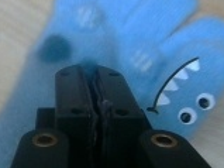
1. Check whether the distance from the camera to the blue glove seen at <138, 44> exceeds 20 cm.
Nope
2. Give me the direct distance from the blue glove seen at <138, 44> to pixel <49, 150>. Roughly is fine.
6 cm
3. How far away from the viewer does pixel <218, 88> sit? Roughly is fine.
12 cm
